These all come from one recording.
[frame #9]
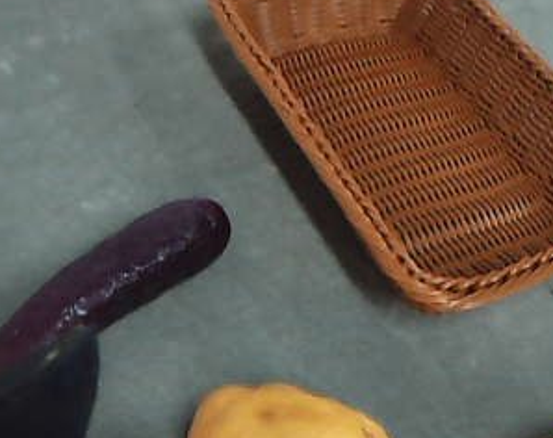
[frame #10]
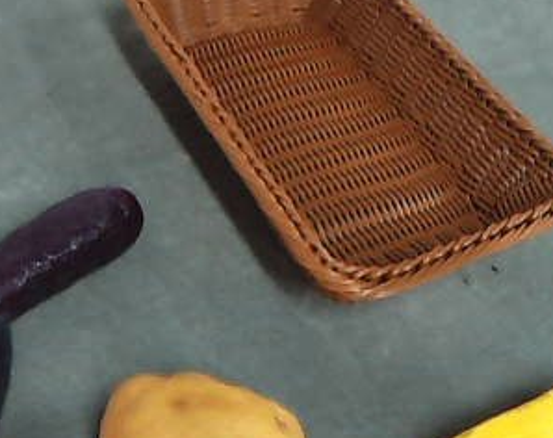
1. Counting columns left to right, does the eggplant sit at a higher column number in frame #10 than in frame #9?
No.
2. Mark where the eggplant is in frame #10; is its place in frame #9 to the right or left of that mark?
Right.
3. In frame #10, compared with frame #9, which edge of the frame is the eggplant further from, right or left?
Right.
